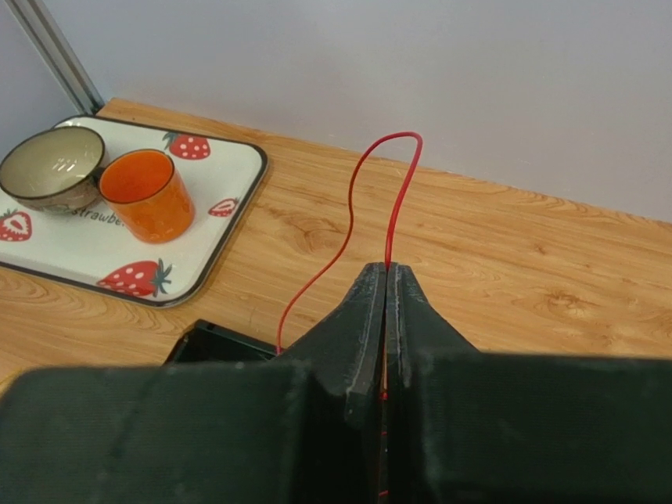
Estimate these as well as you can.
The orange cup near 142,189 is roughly 8.1 cm across.
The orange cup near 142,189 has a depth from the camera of 61.4 cm.
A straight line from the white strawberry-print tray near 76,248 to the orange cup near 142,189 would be 12.1 cm long.
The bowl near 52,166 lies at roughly 67.1 cm from the camera.
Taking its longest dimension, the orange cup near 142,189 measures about 11.8 cm.
